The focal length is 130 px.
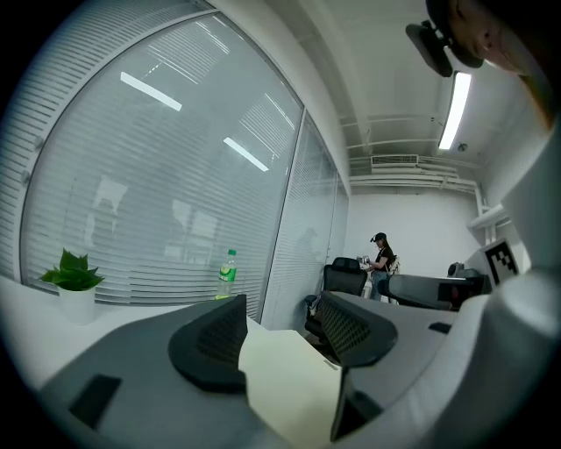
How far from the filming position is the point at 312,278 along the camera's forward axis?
52.18 inches

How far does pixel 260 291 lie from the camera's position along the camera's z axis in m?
0.736

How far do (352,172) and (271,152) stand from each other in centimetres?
270.4

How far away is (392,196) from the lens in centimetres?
237.8

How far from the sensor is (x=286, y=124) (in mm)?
819

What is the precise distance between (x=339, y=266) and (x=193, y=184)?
1560 mm

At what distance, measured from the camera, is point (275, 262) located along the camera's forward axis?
0.776 meters

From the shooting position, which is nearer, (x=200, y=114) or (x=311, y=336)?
(x=200, y=114)

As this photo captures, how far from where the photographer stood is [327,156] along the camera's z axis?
1.509m

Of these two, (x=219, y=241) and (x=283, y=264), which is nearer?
(x=219, y=241)

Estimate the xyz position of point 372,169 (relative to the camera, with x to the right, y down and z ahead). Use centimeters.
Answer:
(175.8, -109.2, 216.3)

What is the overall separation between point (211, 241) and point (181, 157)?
1.100 feet

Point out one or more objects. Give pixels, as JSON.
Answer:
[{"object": "cream sheet", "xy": [289, 387]}]

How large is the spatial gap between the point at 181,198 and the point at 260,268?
530 mm

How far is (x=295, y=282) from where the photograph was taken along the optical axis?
3.447 ft

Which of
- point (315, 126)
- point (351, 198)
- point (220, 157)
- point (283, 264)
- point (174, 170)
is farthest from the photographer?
point (351, 198)

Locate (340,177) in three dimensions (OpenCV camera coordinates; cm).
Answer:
(96.0, -78.6, 197.5)

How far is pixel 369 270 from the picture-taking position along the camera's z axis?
184.8 centimetres
